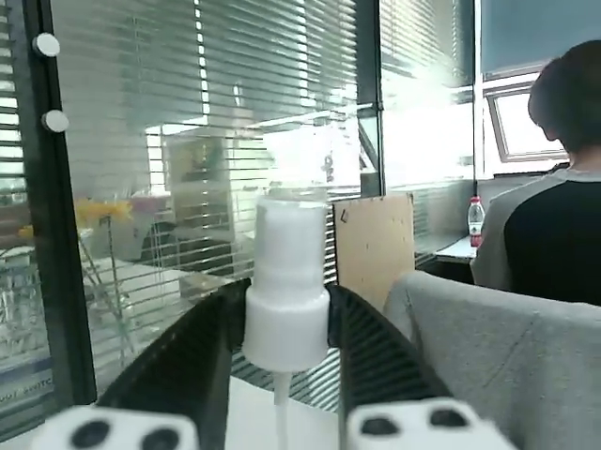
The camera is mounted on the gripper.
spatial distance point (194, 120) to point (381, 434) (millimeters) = 706
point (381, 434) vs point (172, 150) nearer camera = point (381, 434)
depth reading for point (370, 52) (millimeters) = 1100
